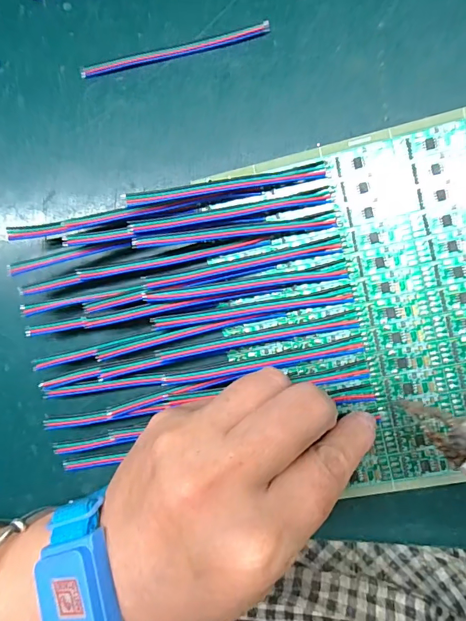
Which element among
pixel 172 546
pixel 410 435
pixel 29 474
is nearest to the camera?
pixel 172 546

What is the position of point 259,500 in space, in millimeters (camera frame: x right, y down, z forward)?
(8, 61, 134)

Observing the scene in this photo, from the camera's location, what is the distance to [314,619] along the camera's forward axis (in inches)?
8.58

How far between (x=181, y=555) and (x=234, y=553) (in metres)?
0.020

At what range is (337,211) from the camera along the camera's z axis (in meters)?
0.198

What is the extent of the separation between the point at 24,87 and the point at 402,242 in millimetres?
216

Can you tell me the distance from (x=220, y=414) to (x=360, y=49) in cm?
18.2

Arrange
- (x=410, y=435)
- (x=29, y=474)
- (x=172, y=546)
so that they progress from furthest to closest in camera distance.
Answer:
(x=29, y=474) → (x=410, y=435) → (x=172, y=546)

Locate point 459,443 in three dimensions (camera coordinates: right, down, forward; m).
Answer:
(0.086, 0.051, 0.158)

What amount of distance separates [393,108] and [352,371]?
4.93 inches

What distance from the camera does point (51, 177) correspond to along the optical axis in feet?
0.740

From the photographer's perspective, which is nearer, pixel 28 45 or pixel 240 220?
pixel 240 220

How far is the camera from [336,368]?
0.198 metres

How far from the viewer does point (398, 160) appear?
19.3 cm

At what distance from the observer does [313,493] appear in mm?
142

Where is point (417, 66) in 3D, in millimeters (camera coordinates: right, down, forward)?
(86, -114, 194)

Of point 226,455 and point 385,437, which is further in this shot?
point 385,437

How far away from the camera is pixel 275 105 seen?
0.205 meters

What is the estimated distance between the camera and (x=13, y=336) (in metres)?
0.228

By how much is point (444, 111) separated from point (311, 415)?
0.153 meters

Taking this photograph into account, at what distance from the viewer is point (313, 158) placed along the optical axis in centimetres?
20.0

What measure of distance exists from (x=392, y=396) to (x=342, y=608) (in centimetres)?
11.8

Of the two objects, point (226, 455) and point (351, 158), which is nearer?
point (226, 455)
